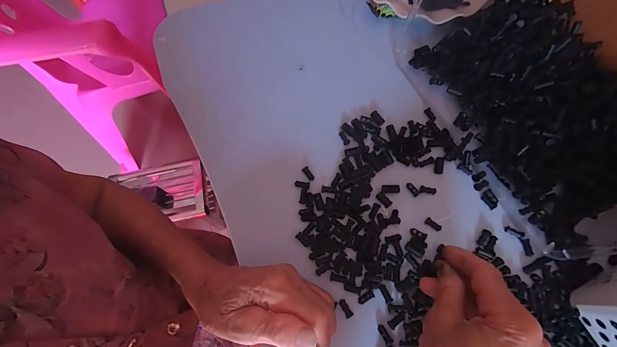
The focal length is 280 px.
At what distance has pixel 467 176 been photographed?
309 mm

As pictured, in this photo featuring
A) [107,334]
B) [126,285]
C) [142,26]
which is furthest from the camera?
[142,26]

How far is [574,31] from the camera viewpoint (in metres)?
0.29

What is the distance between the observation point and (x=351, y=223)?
0.29 meters

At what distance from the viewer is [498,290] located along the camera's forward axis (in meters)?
0.19

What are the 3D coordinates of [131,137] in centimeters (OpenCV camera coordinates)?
(-88.4, -18.2, 138.1)

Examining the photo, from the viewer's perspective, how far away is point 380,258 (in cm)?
27.8

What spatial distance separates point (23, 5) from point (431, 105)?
1.11 m

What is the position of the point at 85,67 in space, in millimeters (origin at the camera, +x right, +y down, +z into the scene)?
(-522, -248, 648)

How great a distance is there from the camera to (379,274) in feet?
0.89

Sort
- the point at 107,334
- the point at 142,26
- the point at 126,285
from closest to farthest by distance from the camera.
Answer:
1. the point at 107,334
2. the point at 126,285
3. the point at 142,26

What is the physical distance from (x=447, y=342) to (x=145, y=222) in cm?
30.1

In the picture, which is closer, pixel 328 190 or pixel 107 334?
pixel 107 334

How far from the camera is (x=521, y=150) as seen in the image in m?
0.30

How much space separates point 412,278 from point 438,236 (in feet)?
0.17

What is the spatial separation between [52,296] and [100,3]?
1.18 m

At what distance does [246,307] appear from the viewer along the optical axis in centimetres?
21.1

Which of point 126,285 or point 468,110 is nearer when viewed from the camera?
point 126,285

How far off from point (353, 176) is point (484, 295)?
0.518ft

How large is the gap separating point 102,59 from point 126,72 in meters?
0.05

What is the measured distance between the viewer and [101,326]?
0.22 meters

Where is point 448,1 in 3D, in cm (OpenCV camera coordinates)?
(19.4, -23.9, 38.4)

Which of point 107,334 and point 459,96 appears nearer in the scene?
point 107,334
